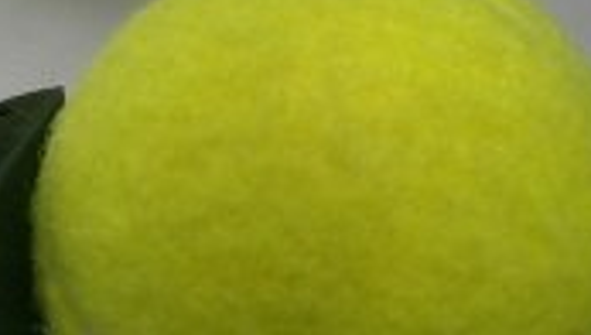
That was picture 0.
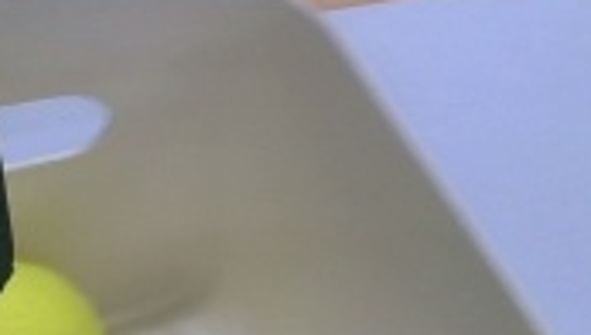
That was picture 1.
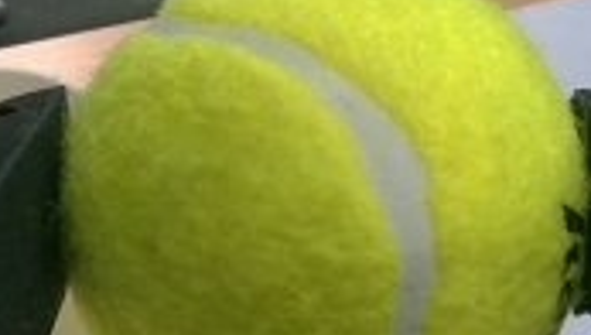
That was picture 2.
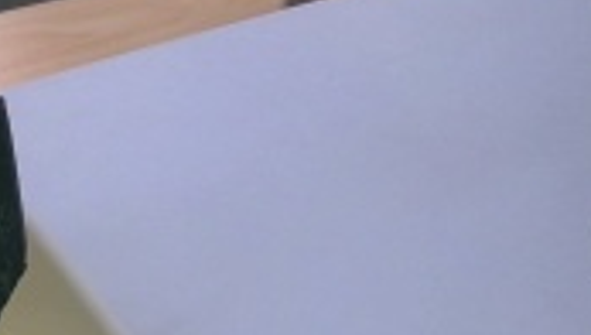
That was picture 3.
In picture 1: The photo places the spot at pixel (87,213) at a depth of 23.1 centimetres.
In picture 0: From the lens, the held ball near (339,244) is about 5.0 centimetres away.
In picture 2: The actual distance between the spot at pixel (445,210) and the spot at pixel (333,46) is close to 2.2 centimetres.
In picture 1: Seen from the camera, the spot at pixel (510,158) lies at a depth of 36.9 centimetres.
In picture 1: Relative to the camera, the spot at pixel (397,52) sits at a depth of 40.0 centimetres.
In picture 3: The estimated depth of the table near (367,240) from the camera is 38.3 centimetres.
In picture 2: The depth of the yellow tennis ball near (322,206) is 8.0 centimetres.
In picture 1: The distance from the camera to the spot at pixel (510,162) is 36.8 centimetres.
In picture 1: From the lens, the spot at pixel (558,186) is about 36.5 centimetres away.
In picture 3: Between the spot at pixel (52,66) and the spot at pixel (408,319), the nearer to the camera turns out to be the spot at pixel (408,319).
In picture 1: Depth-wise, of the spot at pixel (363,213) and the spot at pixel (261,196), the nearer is the spot at pixel (363,213).
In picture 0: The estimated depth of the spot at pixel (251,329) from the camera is 5.1 centimetres.
